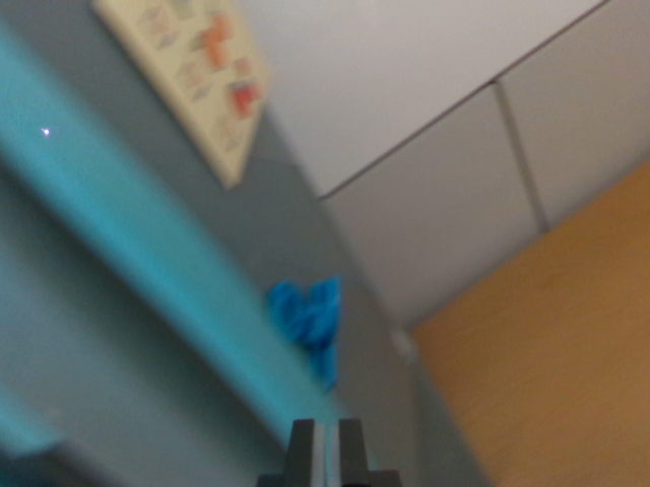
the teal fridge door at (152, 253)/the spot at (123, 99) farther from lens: spot at (123, 99)
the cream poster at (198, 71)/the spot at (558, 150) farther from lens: spot at (558, 150)
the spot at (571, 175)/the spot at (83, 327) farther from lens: spot at (571, 175)
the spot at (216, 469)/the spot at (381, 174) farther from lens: spot at (381, 174)
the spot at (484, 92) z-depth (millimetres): 582
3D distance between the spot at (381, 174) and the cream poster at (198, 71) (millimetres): 355
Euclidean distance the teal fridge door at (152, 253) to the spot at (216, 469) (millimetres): 84
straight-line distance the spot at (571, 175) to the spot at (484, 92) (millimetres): 148
